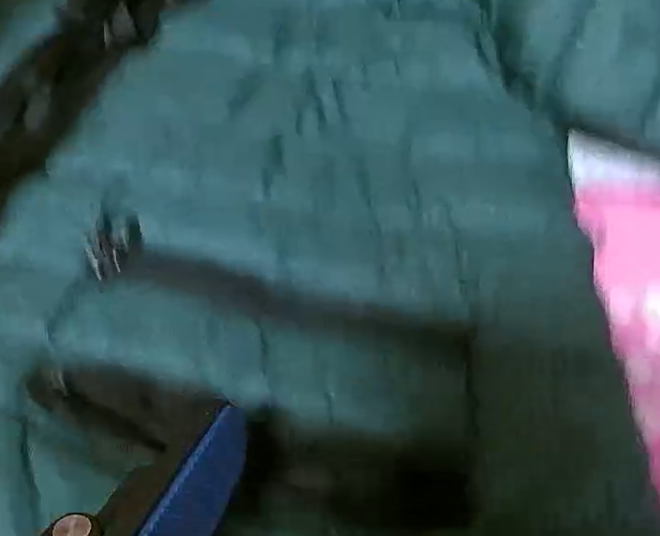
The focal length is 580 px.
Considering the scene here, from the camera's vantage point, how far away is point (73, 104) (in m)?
0.226

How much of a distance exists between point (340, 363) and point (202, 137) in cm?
10.6

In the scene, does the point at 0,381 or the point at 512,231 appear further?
the point at 512,231

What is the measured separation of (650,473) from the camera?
0.385ft

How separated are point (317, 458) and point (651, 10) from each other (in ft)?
0.720

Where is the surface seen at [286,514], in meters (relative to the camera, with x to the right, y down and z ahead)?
(-0.011, 0.051, 0.115)

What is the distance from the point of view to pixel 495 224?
0.574ft

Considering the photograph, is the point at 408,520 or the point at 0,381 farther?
the point at 0,381

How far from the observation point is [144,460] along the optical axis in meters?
0.127

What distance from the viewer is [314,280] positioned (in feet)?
0.528

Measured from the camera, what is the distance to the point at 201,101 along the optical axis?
0.221 metres

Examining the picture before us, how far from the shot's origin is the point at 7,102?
232mm

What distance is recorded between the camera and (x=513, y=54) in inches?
9.07

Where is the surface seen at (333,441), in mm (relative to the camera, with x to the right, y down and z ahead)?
(0, 39, 127)

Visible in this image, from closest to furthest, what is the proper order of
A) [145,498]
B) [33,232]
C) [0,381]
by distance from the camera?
[145,498], [0,381], [33,232]

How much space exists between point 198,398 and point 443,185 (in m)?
0.106

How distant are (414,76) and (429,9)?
0.045 meters

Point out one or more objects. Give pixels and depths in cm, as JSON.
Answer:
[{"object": "teal quilted puffer jacket", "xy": [315, 109], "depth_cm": 22.3}]
